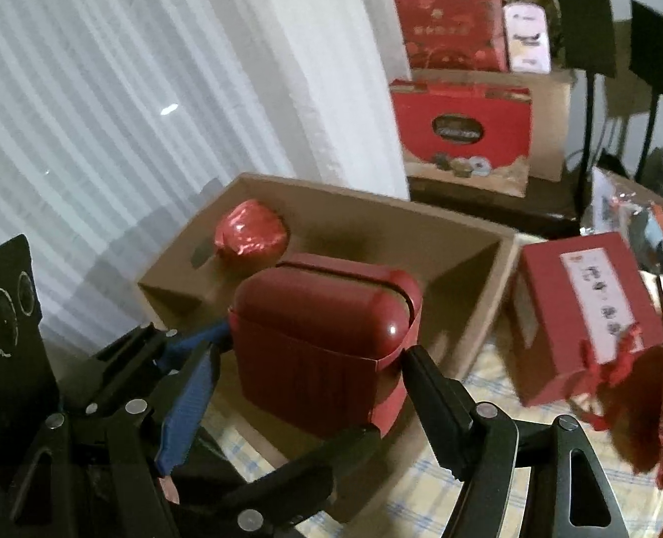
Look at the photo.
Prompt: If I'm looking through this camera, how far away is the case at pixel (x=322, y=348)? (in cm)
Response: 10.9

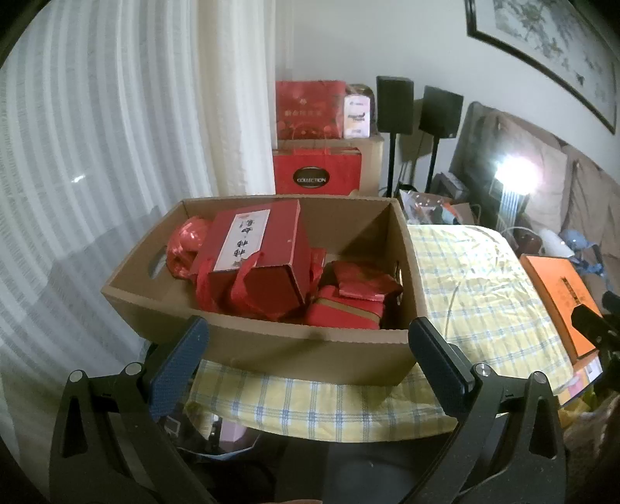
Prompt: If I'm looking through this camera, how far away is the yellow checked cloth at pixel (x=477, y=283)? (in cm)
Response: 35.0

